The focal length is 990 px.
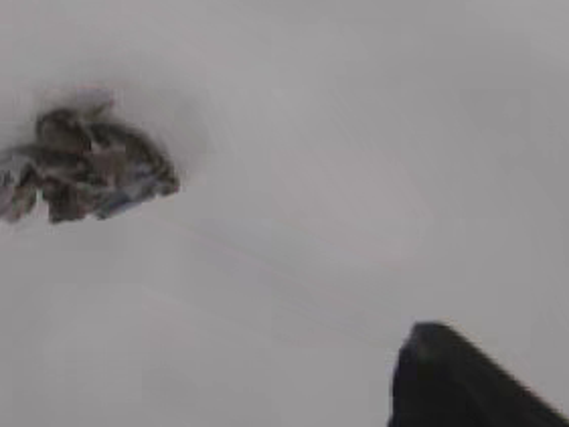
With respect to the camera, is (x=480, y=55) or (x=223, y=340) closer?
(x=480, y=55)

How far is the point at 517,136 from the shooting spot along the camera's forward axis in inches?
9.89

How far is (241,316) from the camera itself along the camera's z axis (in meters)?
0.262

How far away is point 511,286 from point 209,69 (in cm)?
9.6

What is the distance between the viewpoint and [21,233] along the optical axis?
24.7 cm

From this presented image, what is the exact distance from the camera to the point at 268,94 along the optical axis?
0.241 meters

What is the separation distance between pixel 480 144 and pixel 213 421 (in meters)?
0.102

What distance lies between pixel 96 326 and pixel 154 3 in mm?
87

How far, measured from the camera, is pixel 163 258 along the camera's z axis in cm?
25.4

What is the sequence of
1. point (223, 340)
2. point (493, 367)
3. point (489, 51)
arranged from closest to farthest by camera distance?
1. point (493, 367)
2. point (489, 51)
3. point (223, 340)

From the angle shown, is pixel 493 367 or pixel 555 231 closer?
pixel 493 367

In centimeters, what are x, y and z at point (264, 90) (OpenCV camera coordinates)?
(-0.5, -3.0, 24.0)

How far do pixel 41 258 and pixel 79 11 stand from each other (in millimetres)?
65

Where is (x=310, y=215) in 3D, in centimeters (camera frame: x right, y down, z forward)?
(0.6, 0.0, 25.4)

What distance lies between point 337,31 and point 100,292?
0.294 ft

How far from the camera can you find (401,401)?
115mm

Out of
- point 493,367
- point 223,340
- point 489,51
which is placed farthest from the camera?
point 223,340

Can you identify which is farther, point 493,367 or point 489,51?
point 489,51

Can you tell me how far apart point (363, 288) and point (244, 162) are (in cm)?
4.6

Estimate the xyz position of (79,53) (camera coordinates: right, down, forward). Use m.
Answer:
(-0.049, -0.038, 0.232)

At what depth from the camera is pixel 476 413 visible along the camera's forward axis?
0.319 feet

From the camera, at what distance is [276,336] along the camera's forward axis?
0.872 ft

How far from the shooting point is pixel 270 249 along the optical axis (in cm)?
25.6
